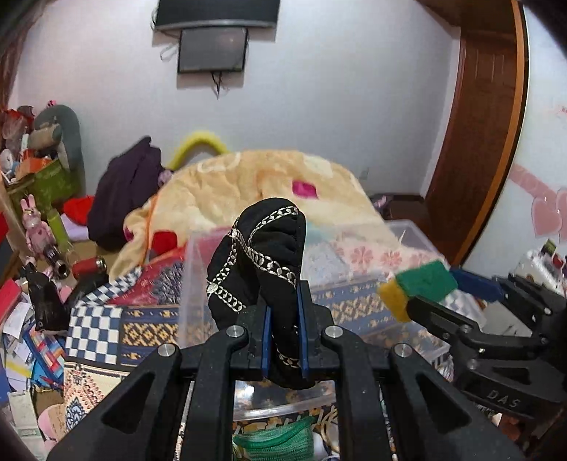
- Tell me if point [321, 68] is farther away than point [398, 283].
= Yes
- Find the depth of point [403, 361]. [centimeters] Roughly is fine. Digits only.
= 6
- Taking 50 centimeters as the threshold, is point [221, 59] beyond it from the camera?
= Yes
